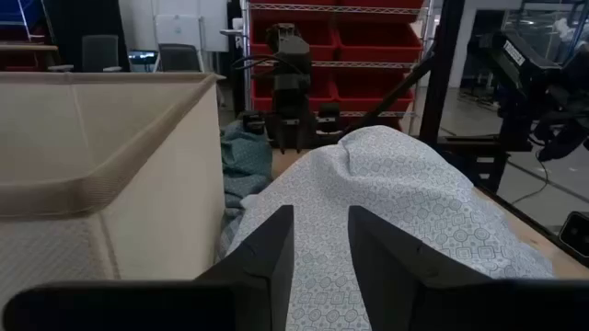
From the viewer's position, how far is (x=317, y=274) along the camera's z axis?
0.722 ft

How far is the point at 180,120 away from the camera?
0.526 ft

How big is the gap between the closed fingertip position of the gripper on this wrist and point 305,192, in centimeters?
16.1

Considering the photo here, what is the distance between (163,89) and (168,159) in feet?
0.682

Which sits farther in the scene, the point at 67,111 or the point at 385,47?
the point at 385,47

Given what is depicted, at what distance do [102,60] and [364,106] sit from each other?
2612 mm

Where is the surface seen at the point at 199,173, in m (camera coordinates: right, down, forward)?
(-0.070, 0.003, 0.214)

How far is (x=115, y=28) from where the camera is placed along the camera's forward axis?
3133mm

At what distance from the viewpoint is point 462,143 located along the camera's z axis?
75.7cm

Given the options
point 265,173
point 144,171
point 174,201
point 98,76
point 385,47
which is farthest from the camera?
point 385,47

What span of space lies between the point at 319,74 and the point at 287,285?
2.155 meters

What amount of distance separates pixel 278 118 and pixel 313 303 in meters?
0.390

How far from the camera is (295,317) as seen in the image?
0.201 meters

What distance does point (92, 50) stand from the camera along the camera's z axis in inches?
113.30

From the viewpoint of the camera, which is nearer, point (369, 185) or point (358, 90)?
point (369, 185)

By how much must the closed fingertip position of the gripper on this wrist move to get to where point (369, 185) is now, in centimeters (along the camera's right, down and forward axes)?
(5.0, -0.5, 13.7)

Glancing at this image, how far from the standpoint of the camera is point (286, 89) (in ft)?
1.813

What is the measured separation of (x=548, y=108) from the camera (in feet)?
2.245

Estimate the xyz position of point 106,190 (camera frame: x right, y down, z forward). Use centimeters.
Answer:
(-4.9, 0.6, 7.6)

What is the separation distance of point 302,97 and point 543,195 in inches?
107.63

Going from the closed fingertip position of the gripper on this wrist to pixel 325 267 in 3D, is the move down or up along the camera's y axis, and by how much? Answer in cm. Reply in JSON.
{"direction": "down", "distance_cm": 5.5}

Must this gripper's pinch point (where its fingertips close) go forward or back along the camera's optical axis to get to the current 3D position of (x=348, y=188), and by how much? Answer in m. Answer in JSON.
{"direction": "forward", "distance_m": 0.146}

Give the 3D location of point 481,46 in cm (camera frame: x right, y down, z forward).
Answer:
(50.0, -33.1, 79.8)

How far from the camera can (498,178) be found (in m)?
0.782

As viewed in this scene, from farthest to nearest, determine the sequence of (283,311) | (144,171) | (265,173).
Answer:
(265,173), (144,171), (283,311)

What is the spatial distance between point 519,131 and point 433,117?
227 mm

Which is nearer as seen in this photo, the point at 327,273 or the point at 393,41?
the point at 327,273
